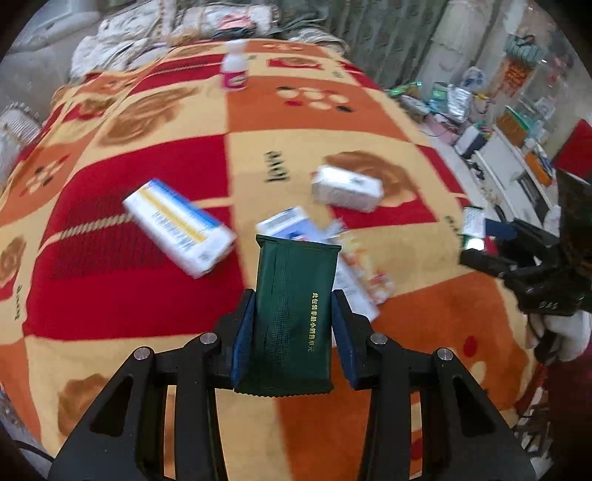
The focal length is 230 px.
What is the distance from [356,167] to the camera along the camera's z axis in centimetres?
29.1

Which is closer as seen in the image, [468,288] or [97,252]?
[97,252]

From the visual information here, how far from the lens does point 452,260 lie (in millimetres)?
242

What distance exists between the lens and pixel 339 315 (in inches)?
3.79

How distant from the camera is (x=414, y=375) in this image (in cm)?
6.3

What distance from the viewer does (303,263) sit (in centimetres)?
11.6

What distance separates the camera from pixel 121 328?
0.147 m

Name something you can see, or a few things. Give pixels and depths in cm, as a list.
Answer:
- blue-and-yellow box (178, 228): 18.3 cm
- patterned blanket (148, 289): 17.1 cm
- dark green packet (296, 307): 10.7 cm

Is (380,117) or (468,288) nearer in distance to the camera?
(468,288)

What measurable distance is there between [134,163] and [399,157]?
0.399m

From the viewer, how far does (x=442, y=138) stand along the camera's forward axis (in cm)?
149.9

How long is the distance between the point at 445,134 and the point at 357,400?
2095 millimetres

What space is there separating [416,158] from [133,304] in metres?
0.449

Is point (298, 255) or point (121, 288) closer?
point (298, 255)

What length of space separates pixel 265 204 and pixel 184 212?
0.278 ft

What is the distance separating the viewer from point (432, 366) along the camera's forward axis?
63mm

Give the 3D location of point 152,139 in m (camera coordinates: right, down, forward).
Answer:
(-0.209, -0.153, 0.267)

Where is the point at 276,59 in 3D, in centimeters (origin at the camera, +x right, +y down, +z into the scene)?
(-5.0, -54.6, 51.7)
